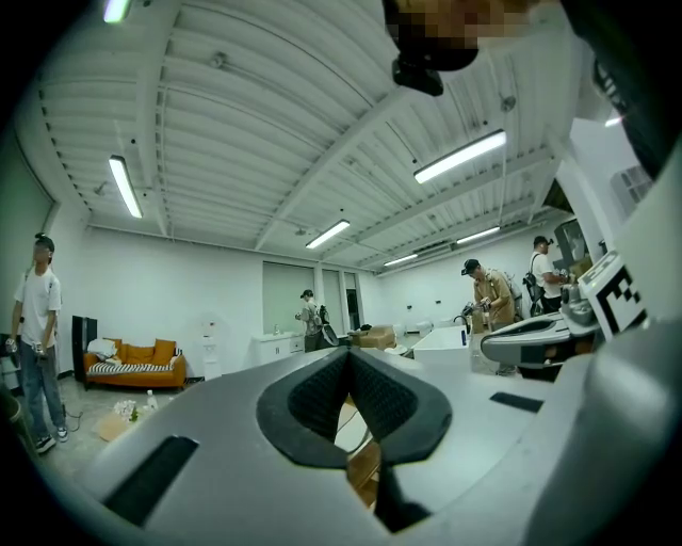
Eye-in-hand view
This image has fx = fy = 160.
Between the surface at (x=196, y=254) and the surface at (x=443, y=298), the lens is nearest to the surface at (x=196, y=254).
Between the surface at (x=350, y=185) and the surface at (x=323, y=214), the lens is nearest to the surface at (x=350, y=185).
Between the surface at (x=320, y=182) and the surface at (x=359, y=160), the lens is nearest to the surface at (x=359, y=160).
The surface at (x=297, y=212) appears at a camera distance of 2.58 m.
